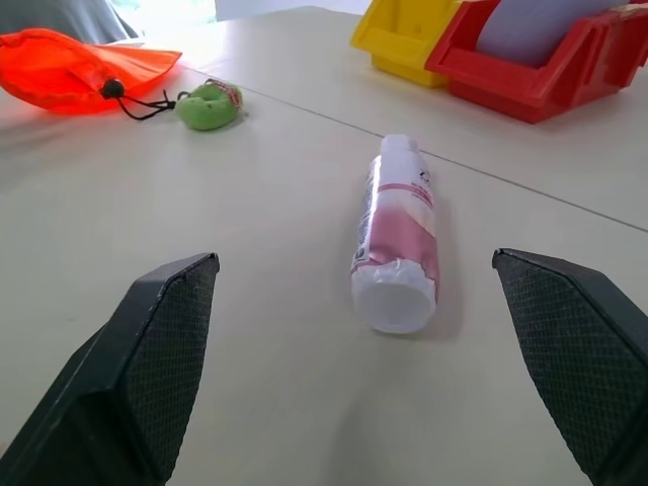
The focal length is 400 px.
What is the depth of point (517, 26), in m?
0.338
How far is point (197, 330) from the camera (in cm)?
8.5
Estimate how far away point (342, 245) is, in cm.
21.9
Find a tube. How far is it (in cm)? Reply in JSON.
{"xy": [397, 248], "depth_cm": 16.5}
